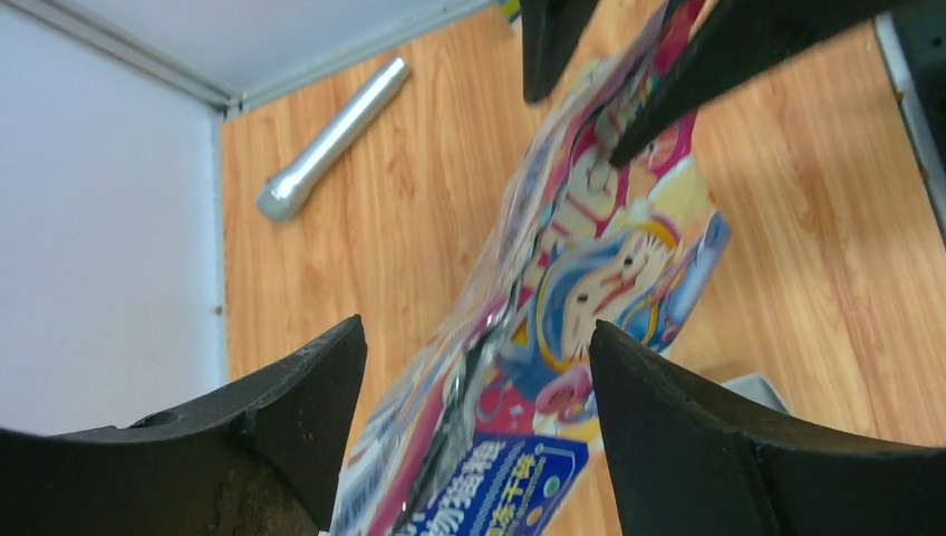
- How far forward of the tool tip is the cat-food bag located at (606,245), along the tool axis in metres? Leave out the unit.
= 0.053
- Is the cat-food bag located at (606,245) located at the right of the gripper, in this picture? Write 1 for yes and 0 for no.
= 1
